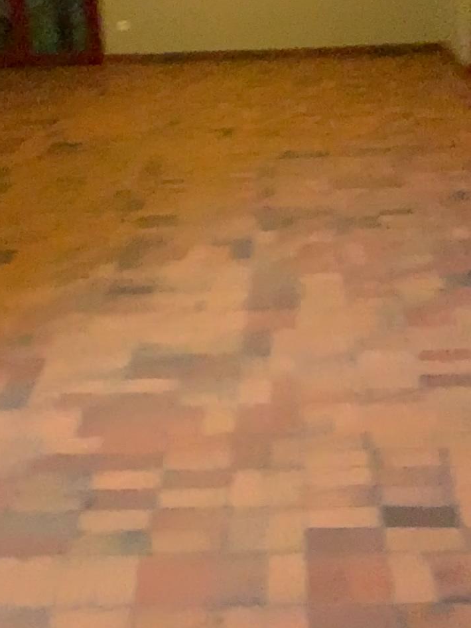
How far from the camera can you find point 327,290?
4315mm

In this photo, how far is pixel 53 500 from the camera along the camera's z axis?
2912 mm

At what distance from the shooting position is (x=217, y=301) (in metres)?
4.25

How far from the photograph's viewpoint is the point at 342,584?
8.25 ft

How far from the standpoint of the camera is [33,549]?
8.84 ft

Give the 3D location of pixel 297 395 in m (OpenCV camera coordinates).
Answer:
(0.20, 0.26, 3.43)

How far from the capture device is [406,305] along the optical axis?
4121 mm

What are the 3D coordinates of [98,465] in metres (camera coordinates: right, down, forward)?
(-0.40, 0.44, 3.08)

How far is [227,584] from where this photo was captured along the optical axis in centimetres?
254

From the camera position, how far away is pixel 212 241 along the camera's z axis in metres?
4.97

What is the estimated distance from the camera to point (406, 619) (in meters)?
2.38
